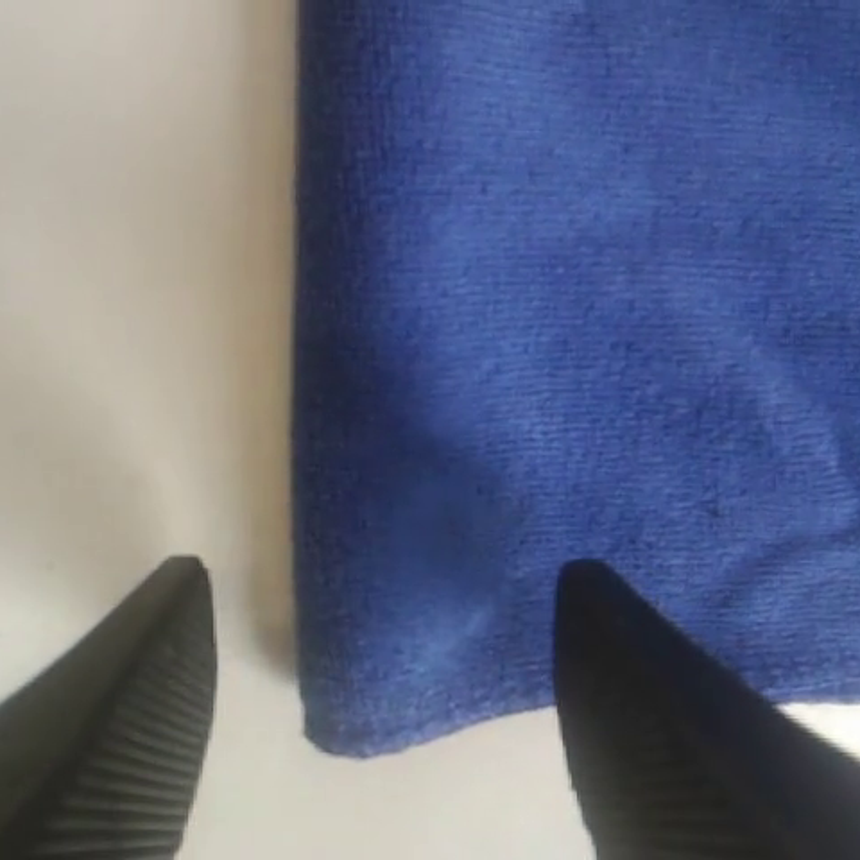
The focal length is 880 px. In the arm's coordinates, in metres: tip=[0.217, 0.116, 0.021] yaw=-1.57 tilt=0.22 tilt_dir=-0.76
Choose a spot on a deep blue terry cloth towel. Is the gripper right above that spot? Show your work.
Deep blue terry cloth towel: at (627, 309)
Where the gripper would land: (369, 607)
Error right in the picture ≈ 0.039 m
Error up in the picture ≈ 0.043 m
Picture right, in the arm's axes = (cos(yaw), sin(yaw)) = (cos(-1.57), sin(-1.57)) = (0.001, -1.000)
Picture up, in the arm's axes = (-sin(yaw), cos(yaw)) = (1.000, 0.001)
Move = error right × picture right + error up × picture up = 0.039 × (0.001, -1.000) + 0.043 × (1.000, 0.001) = (0.043, -0.039) m
Target = tip + move = (0.217, 0.116) + (0.043, -0.039) = (0.260, 0.077) m
Distance to move = √(0.043² + (-0.039)²) = 0.058 m
Lined up (within 0.02 m)? 0.058 ≥ 0.02, so no
